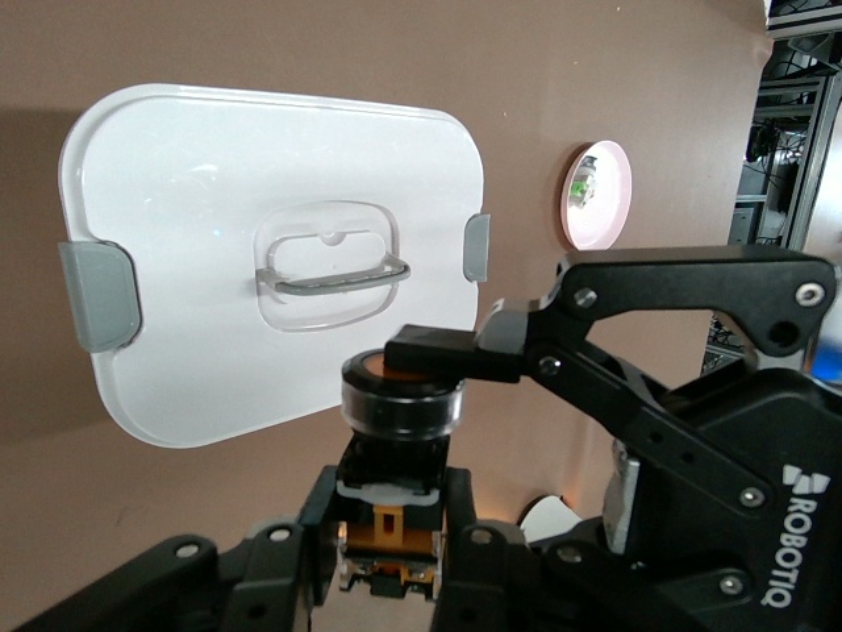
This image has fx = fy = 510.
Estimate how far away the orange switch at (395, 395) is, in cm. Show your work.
True size ≈ 3.0 cm
Opposite edges: (341, 389), (461, 403)
Size in pixels = √((461 - 341)² + (403 - 389)²) = 121 px
Depth = focal length × true size / size in pixels = 510 × 3.0 / 121 = 12.6 cm
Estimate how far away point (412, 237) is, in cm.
43.5
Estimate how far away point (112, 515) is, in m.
0.479
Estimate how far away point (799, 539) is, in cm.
13.5
